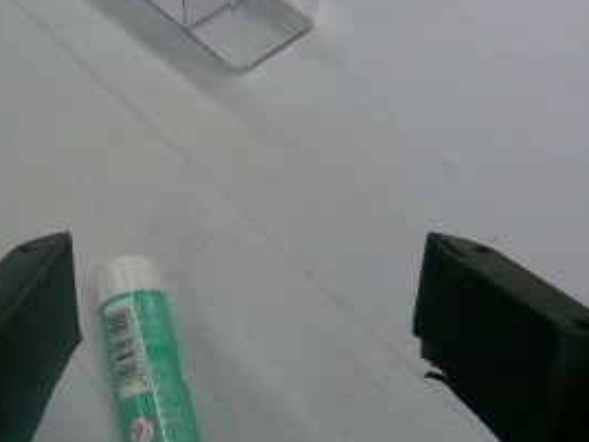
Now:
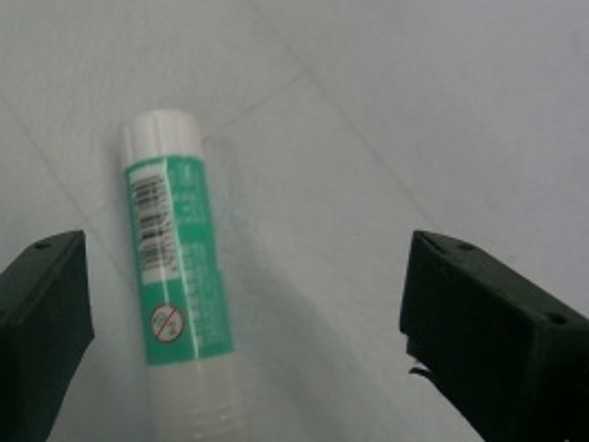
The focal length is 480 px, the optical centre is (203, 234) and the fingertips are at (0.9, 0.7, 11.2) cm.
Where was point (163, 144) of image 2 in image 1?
[129, 281]
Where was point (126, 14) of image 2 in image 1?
[96, 184]
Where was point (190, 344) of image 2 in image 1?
out of view
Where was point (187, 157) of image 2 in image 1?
[150, 290]
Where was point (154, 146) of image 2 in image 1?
[122, 284]
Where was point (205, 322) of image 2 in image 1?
[175, 426]
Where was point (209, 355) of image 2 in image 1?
out of view
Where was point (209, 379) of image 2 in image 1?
out of view
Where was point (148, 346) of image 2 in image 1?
out of view
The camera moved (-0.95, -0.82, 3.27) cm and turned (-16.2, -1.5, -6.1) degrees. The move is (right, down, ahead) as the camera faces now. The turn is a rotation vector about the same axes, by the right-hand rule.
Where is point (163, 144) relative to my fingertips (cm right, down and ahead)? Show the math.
Match in image 1: (129, 281)
Lens distortion: small
With the camera's turn undone = (129, 281) rotated by (16.2, 1.5, 6.1) degrees = (144, 137)
Disparity in x = 144 − 163 = -19 px
Pixels from centre = 144 − 203 = -59 px
Depth = (focal length × move right − pixels from centre × move ahead) ÷ disparity = (480 × (-0.95) − (-59) × 3.27) ÷ (-19) = (-456 − (-192.93)) ÷ (-19) = -263.07 ÷ (-19) = 13.8 cm
Right of the camera = (x − centre x) × depth ÷ focal length = (163 − 203) × 13.8 ÷ 480 = -1.1 cm
Down from the camera = (y − centre y) × depth ÷ focal length = (144 − 234) × 13.8 ÷ 480 = -2.6 cm
From the fingertips = (right, down, depth) − fingertips = (-1.1, -2.6, 13.8) − (0.9, 0.7, 11.2) = (-2.0, -3.3, 2.6) cm
Between the fingers? no
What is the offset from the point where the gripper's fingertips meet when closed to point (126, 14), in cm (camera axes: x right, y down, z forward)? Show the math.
Match in image 1: (96, 184)
Lens distortion: small, but the shift is too small to rely on once the turn is undone
Depth by eye ≈ 17.1 cm
Right of the camera = (x − centre x) × depth ÷ focal length = (126 − 203) × 17.1 ÷ 480 = -2.7 cm
Down from the camera = (y − centre y) × depth ÷ focal length = (14 − 234) × 17.1 ÷ 480 = -7.8 cm
From the fingertips = (right, down, depth) − fingertips = (-2.7, -7.8, 17.1) − (0.9, 0.7, 11.2) = (-3.6, -8.5, 5.9) cm
Between the fingers? no
